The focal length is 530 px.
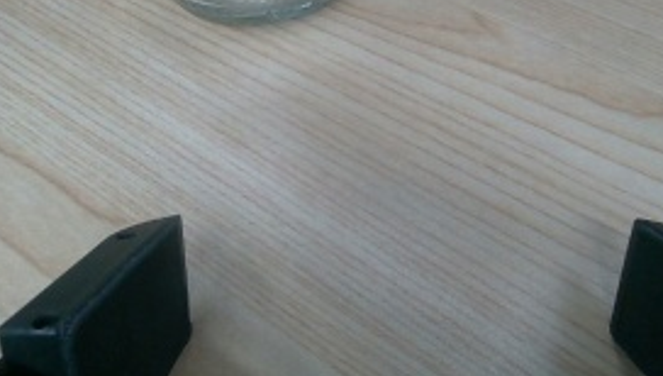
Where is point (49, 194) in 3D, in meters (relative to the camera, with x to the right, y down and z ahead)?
(-0.064, 0.002, 0.122)

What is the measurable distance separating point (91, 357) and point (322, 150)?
0.242 feet

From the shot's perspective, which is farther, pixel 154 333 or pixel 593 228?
pixel 593 228

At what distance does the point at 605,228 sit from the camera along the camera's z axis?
11.2 cm

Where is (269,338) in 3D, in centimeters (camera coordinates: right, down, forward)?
(-1.2, 3.0, 10.3)

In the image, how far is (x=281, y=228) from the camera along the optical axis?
115 millimetres

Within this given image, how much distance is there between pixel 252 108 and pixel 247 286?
0.046 meters

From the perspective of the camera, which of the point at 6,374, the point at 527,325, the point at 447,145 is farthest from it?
the point at 447,145

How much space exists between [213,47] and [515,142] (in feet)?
0.267

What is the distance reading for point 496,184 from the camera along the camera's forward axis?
4.69 inches

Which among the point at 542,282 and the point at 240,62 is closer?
the point at 542,282

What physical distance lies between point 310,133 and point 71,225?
57mm

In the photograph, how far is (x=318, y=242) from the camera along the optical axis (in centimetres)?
11.3

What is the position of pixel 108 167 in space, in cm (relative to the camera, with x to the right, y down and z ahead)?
(-5.2, -0.5, 12.5)

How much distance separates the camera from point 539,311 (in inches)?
4.08

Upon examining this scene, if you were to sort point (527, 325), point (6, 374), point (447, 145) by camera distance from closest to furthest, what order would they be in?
point (6, 374)
point (527, 325)
point (447, 145)

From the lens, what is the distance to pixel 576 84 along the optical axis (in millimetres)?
133

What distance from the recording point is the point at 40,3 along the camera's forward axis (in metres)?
0.154

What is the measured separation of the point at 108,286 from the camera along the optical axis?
0.068 m

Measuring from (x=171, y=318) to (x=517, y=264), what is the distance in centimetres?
6.9

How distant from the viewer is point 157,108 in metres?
0.133

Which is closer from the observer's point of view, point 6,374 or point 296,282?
point 6,374
